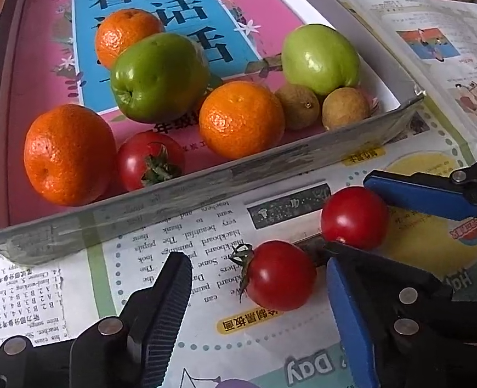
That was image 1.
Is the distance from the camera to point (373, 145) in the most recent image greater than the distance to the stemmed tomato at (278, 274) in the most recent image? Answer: Yes.
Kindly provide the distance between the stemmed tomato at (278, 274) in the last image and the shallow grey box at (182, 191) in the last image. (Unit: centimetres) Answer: About 4.9 cm.
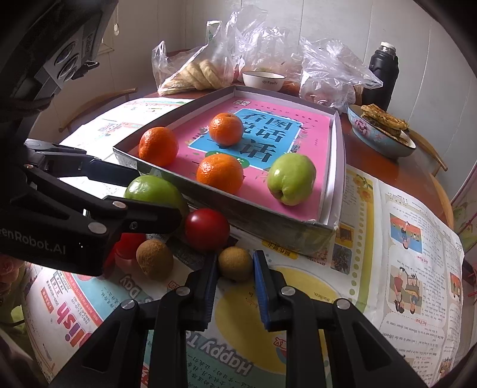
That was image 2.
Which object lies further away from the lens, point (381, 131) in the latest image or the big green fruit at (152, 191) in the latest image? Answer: Point (381, 131) in the latest image.
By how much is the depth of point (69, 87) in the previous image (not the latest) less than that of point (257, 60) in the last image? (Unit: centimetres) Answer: 22.6 cm.
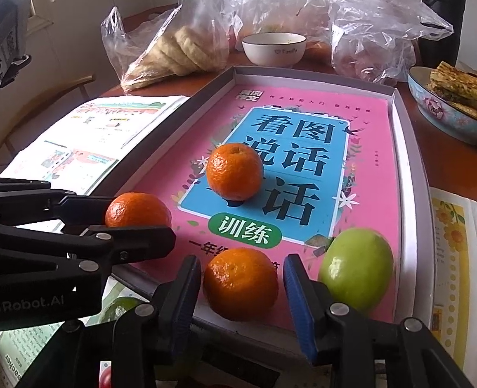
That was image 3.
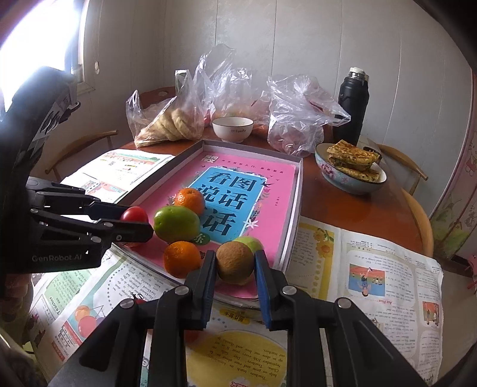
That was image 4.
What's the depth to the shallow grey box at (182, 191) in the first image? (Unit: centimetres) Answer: About 13.1 cm.
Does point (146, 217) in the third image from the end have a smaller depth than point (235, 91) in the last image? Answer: Yes.
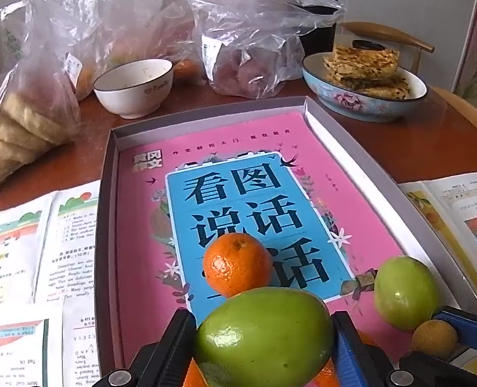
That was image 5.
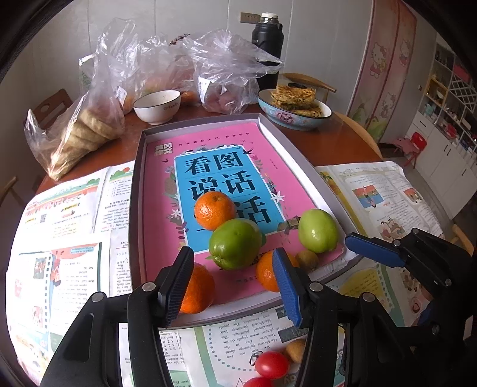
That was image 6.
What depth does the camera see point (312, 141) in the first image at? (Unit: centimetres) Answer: About 13.8 cm.
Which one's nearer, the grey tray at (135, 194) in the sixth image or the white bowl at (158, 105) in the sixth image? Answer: The grey tray.
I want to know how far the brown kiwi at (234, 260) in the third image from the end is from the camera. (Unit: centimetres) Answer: About 10.8 cm.
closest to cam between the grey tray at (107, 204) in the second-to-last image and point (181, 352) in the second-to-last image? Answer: Point (181, 352) in the second-to-last image.
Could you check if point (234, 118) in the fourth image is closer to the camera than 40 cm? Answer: No.
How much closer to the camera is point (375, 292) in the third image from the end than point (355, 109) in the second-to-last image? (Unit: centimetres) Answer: 20.0 cm.
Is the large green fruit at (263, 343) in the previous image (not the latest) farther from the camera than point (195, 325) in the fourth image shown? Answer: Yes.
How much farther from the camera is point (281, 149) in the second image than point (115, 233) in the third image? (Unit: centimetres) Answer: 10.3 cm.
